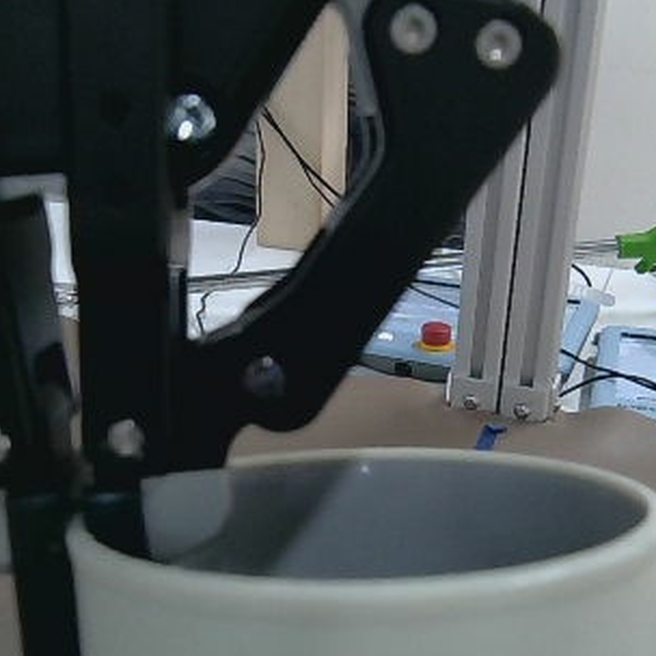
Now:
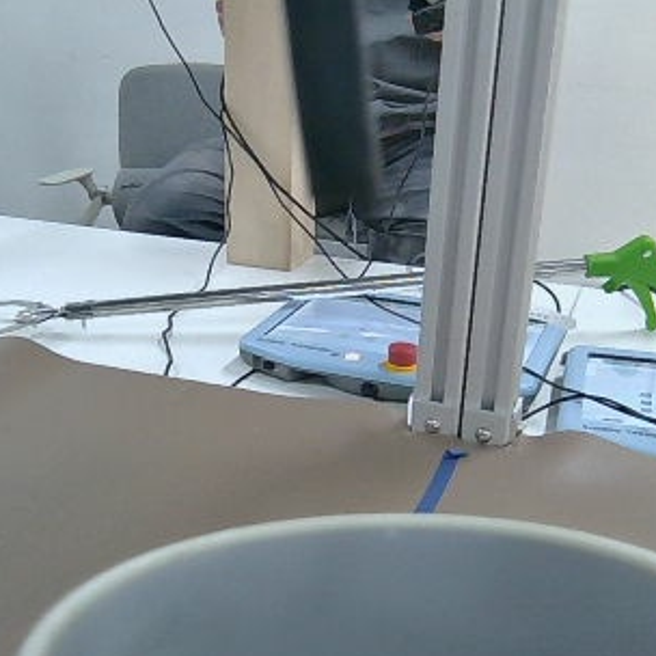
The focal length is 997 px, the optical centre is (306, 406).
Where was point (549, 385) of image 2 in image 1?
[582, 364]
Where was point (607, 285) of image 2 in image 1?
[639, 266]
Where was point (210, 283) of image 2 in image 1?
[242, 265]
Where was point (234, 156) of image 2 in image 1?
[266, 140]
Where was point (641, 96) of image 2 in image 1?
out of view
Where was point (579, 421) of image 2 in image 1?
[613, 399]
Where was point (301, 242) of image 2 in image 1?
hidden
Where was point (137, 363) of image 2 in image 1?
hidden
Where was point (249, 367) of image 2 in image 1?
hidden
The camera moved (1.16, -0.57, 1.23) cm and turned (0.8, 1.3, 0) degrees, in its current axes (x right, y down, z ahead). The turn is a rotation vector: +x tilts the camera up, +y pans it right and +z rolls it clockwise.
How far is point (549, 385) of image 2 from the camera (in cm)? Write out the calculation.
Match in image 1: (582, 364)
Lens distortion: small
With the camera's turn undone = (582, 364) rotated by (-0.8, -1.3, 0) degrees = (558, 378)
Parallax in x = 558 − 549 = 9 px, too small to triangulate
Depth ≈ 93.0 cm
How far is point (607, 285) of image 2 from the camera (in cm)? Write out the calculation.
Match in image 1: (639, 266)
Lens distortion: small
With the camera's turn undone = (639, 266) rotated by (-0.8, -1.3, 0) degrees = (613, 281)
Parallax in x = 613 − 607 = 6 px, too small to triangulate
Depth ≈ 109.8 cm
